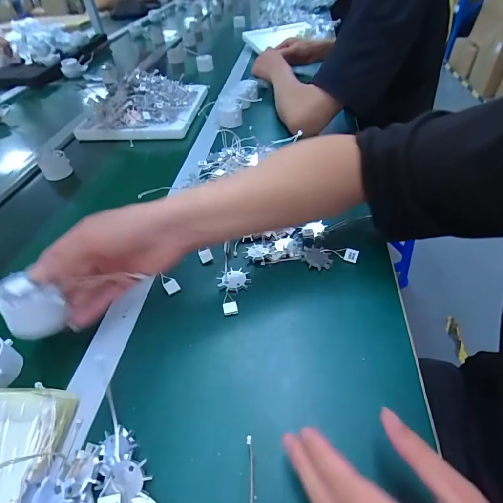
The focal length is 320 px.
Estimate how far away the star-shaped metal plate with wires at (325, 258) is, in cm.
40.4
